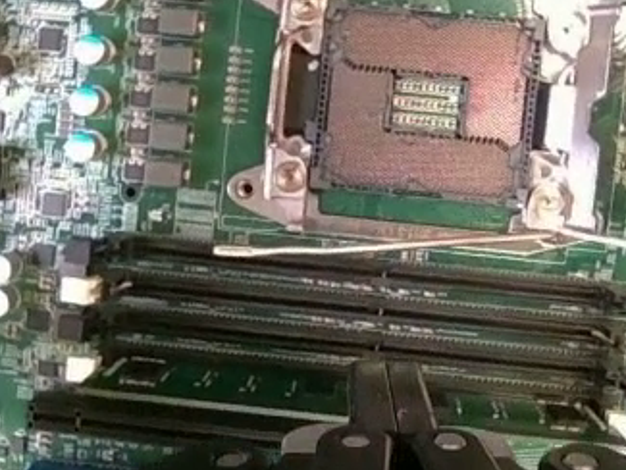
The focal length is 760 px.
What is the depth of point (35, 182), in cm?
21.4
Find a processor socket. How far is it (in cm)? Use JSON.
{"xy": [417, 106], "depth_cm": 20.7}
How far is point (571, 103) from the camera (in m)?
0.20
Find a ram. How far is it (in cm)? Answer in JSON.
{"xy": [293, 380], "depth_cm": 20.9}
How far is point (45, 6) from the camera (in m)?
0.21
